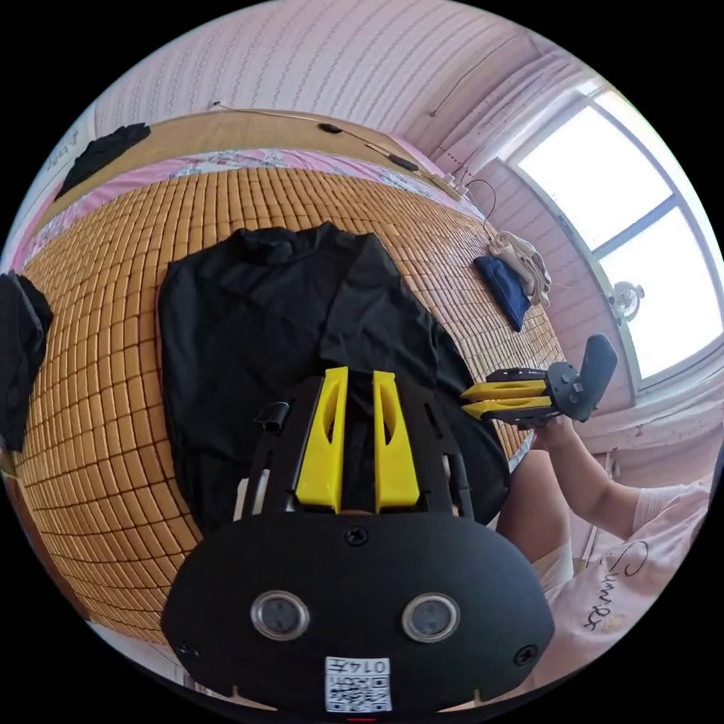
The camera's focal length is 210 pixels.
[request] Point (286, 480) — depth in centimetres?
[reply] 6.2
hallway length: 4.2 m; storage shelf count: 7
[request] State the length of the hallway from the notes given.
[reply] The hallway is 4.2 m long.
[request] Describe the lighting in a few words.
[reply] Daylight from a bright, overexposed window
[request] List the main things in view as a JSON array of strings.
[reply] ["black garment", "brown tiled mat", "grippers with yellow fingers", "window", "folded cloths", "patterned wall", "person"]
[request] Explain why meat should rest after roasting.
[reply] Resting lets the juices settle back through the meat so that fewer run out when it is sliced.
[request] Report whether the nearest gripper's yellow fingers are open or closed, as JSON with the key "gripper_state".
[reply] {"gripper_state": "open"}
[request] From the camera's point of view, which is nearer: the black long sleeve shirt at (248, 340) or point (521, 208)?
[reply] black long sleeve shirt at (248, 340)
